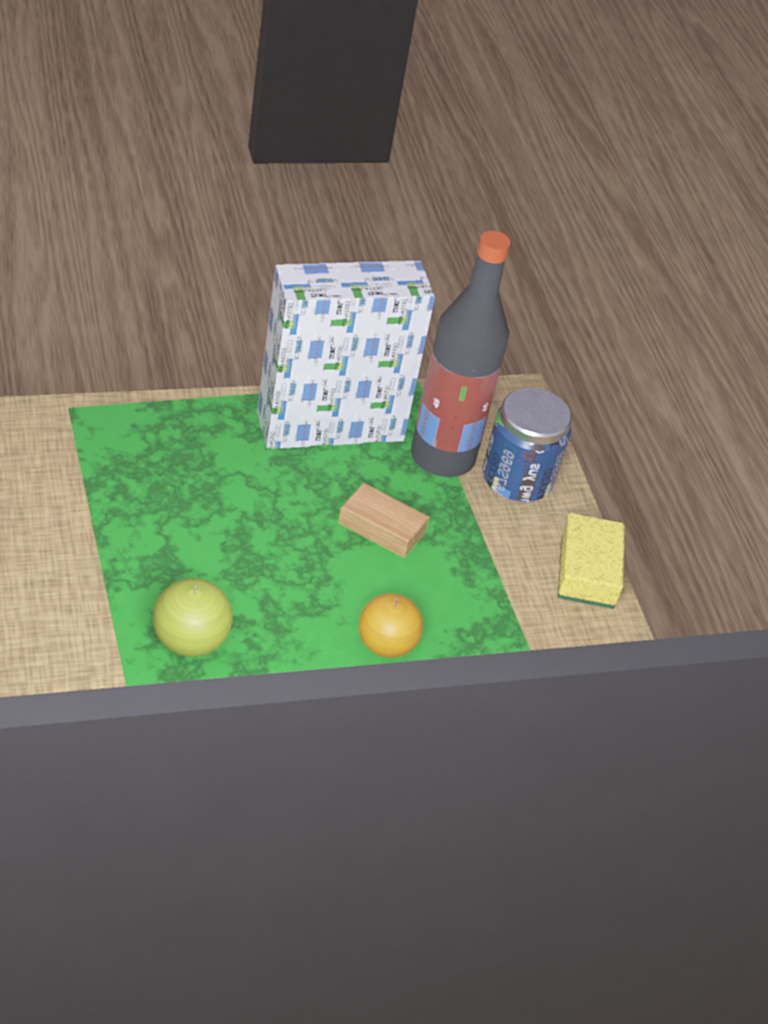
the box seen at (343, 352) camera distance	1.75 m
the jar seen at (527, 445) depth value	1.78 m
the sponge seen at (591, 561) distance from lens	1.74 m
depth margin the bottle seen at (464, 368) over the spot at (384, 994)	0.56 m
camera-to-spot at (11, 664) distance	1.58 m
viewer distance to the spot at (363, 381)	1.79 m
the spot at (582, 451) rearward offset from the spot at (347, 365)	1.18 m
